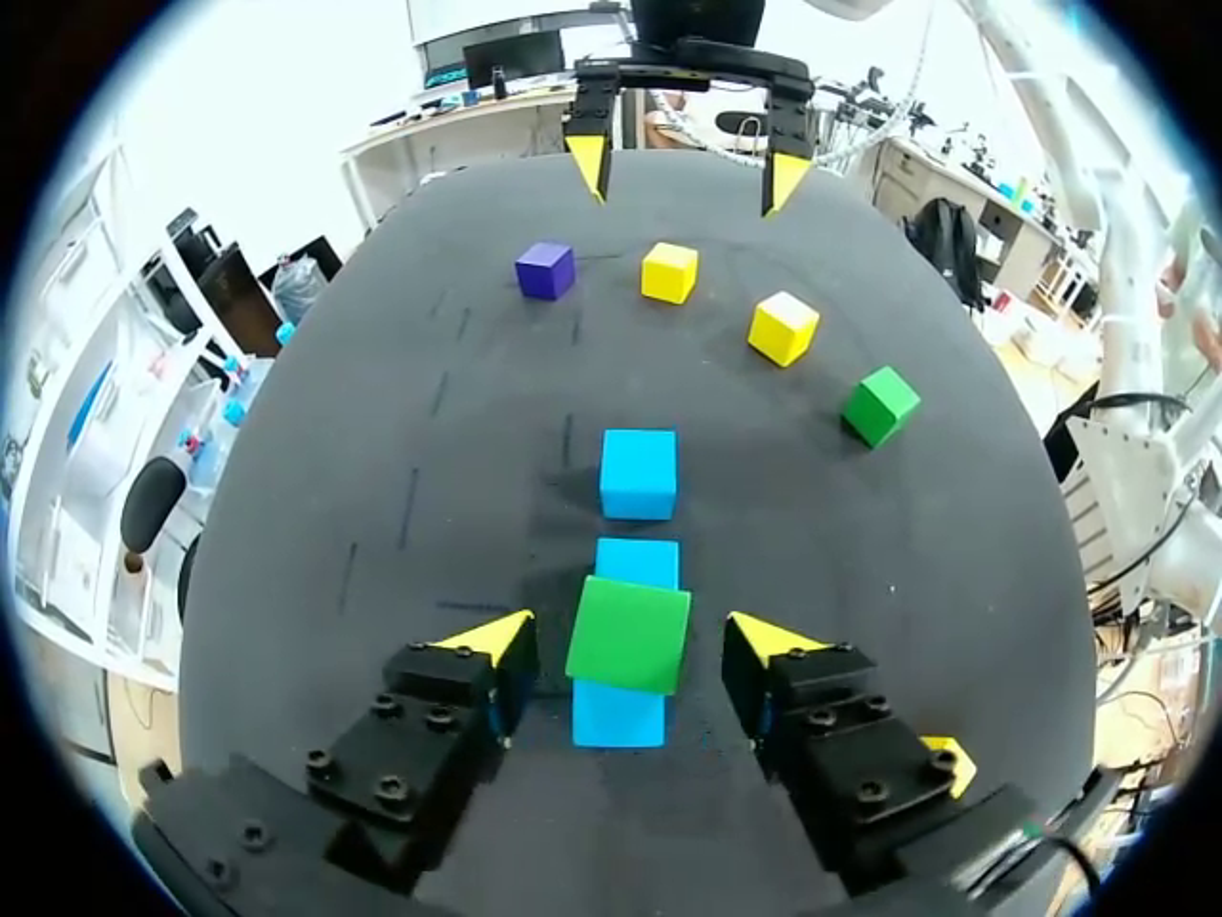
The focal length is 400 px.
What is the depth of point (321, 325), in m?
0.280
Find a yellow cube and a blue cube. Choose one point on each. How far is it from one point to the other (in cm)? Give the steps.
Yellow cube: at (669, 268), depth ≈ 24.0 cm
Blue cube: at (638, 478), depth ≈ 16.0 cm
Difference across the image ≈ 13.7 cm
Depth difference = 24.0 - 16.0 = 8.0 cm
Total distance = √(difference across the image² + depth difference²) = √(13.7² + 8.0²) = 15.9 cm
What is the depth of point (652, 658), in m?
0.099
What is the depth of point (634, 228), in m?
0.325
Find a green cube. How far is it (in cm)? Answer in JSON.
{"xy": [631, 631], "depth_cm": 10.3}
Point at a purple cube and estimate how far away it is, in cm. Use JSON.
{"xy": [545, 268], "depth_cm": 24.3}
